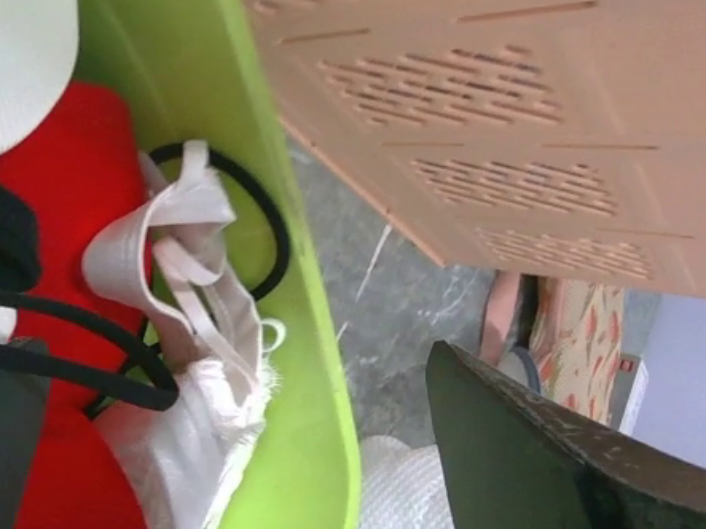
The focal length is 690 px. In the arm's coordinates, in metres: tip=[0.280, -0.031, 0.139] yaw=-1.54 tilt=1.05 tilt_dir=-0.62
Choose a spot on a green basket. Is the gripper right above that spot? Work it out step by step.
Green basket: at (164, 35)
Spot straight below the gripper: (102, 318)
Offset right in the picture ≈ 0.040 m
Offset up in the picture ≈ 0.083 m
Picture right, in the arm's axes = (cos(yaw), sin(yaw)) = (cos(-1.54), sin(-1.54)) = (0.031, -1.000)
Picture up, in the arm's axes = (-sin(yaw), cos(yaw)) = (1.000, 0.031)
Move = offset right × picture right + offset up × picture up = 0.040 × (0.031, -1.000) + 0.083 × (1.000, 0.031) = (0.084, -0.037) m
Target = tip + move = (0.280, -0.031) + (0.084, -0.037) = (0.364, -0.068) m
Length of the move = √(0.084² + (-0.037)²) = 0.092 m
Lined up (within 0.02 m)? 0.092 ≥ 0.02, so no
